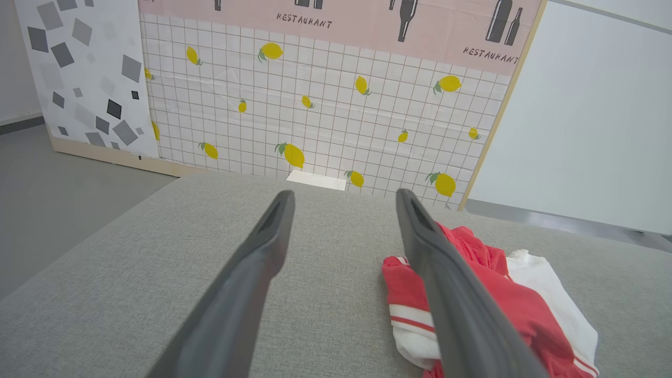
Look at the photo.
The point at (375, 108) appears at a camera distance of 88.5 cm.
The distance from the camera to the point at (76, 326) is 20.5 cm.
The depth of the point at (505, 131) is 104.7 cm.
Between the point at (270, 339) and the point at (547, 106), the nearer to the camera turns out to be the point at (270, 339).
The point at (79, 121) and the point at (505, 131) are 179.5 cm apart.
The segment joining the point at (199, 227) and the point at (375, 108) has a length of 70.5 cm.
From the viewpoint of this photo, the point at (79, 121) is 104.2 cm away.
